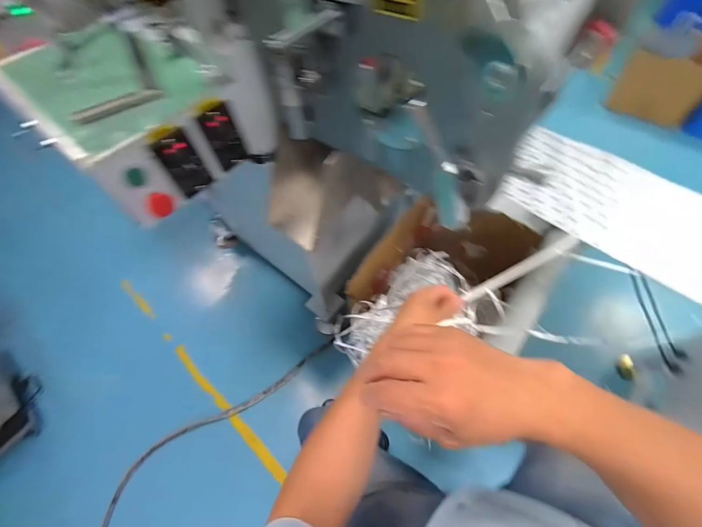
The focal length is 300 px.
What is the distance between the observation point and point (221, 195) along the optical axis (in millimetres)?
1261

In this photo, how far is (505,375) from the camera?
0.221 m

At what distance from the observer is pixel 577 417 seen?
21.5 cm

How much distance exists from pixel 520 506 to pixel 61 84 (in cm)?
99.4

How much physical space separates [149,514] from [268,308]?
82.5cm

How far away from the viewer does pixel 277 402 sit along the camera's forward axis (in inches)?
46.01

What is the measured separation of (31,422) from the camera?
1.132 metres

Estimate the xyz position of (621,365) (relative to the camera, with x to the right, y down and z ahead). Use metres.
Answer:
(0.982, 0.369, 1.106)

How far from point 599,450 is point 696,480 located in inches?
2.75

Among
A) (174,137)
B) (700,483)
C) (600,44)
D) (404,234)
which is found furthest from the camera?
(404,234)

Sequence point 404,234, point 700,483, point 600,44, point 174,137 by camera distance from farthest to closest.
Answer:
point 404,234
point 600,44
point 174,137
point 700,483

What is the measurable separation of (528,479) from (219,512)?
1.050 m

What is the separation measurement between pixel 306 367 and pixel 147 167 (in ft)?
3.090

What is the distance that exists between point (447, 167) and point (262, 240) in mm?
1110

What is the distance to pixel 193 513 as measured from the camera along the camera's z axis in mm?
1016

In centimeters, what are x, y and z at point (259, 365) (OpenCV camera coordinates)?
(-52.3, 57.9, 173.6)

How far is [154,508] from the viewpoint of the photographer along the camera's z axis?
3.175ft

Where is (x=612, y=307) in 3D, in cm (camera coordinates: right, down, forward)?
(78.8, 13.3, 91.6)

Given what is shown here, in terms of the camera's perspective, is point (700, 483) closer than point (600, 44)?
Yes

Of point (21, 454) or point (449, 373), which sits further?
point (21, 454)

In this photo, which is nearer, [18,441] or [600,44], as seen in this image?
[600,44]

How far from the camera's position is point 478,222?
42.49 inches

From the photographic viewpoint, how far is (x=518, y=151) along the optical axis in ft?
1.915
